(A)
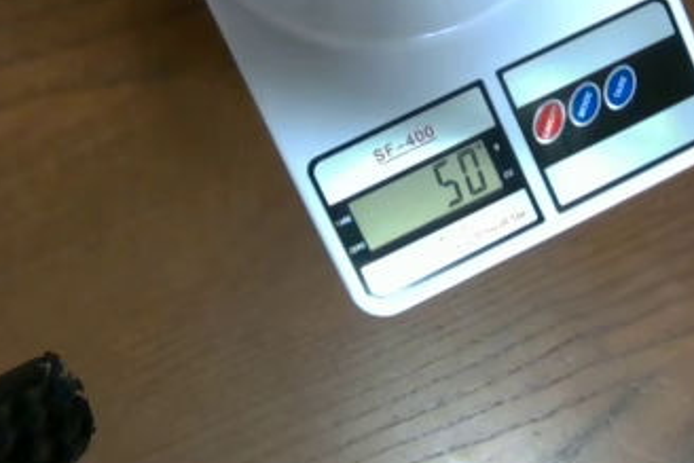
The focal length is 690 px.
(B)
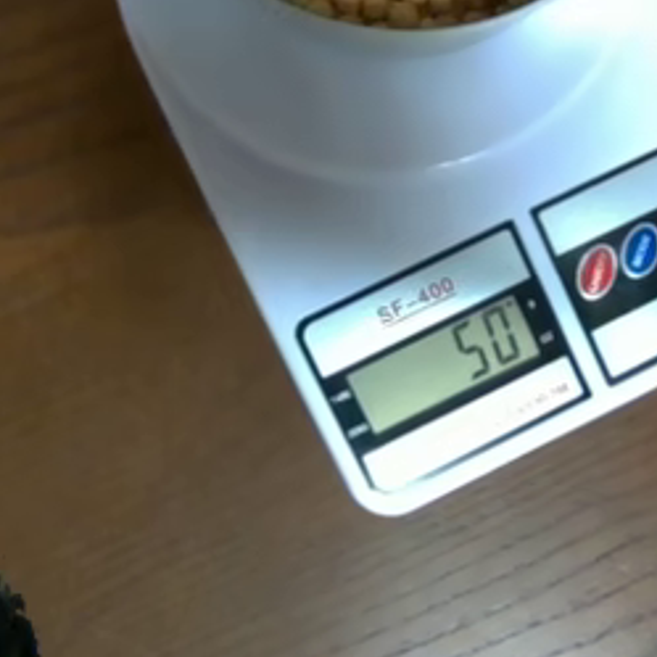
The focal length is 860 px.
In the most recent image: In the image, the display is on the right.
